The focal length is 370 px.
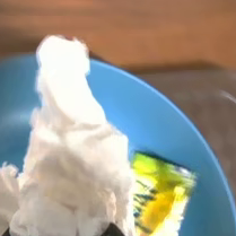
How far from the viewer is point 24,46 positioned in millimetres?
266

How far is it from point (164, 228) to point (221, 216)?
0.110ft

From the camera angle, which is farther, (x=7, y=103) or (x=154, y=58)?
(x=154, y=58)

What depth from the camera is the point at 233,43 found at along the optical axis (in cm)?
33.5

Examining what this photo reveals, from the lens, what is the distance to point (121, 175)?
10.7cm

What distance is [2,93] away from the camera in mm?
218

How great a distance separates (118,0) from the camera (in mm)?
309

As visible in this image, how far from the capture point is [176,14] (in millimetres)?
325

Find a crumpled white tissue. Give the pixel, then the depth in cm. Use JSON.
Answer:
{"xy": [62, 151], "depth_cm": 10.2}

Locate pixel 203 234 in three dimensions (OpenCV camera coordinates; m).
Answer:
(0.049, 0.068, 0.227)

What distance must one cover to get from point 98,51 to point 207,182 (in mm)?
126

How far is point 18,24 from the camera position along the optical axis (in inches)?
10.63

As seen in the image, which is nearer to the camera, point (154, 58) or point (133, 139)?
point (133, 139)

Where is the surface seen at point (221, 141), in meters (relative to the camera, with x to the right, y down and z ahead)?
(0.077, 0.018, 0.295)

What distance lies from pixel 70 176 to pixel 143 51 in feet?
0.71

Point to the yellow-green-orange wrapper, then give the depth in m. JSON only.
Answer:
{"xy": [158, 194], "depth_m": 0.233}

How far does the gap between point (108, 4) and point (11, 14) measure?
82 millimetres

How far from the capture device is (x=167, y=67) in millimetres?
304

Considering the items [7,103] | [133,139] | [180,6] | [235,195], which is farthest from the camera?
[180,6]
